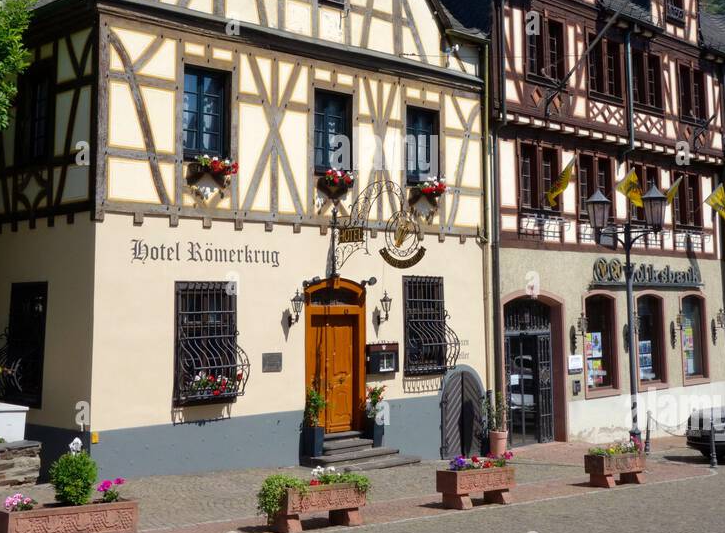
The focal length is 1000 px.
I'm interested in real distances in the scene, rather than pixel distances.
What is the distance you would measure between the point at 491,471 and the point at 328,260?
5.65 metres

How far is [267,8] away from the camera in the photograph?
18.0 m

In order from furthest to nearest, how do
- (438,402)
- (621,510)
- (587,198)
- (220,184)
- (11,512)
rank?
(587,198) > (438,402) > (220,184) > (621,510) > (11,512)

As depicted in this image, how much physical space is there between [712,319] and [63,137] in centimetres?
2001

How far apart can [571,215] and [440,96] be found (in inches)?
204

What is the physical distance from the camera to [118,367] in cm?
1565

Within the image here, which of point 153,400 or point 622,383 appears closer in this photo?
point 153,400

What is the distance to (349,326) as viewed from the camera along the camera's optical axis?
19.2m

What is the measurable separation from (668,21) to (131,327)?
19.0m

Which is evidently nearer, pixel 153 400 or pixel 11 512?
pixel 11 512

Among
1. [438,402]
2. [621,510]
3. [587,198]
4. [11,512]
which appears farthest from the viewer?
[587,198]

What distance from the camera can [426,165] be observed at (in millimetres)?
20960

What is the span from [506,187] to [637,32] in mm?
7255

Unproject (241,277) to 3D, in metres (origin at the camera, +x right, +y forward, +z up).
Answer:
(-2.08, 17.36, -0.18)

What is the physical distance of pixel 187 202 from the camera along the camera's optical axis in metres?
16.6

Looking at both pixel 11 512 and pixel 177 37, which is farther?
pixel 177 37

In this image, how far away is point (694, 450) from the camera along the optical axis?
76.2 feet

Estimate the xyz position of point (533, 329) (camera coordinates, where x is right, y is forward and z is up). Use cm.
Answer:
(394, 2319, -144)

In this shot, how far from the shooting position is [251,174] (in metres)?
17.6

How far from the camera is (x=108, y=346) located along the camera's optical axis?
15559 mm

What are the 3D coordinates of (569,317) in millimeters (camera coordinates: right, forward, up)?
(4903, 23795, -1199)

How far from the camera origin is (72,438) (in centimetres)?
1558

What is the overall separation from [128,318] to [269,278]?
285 cm
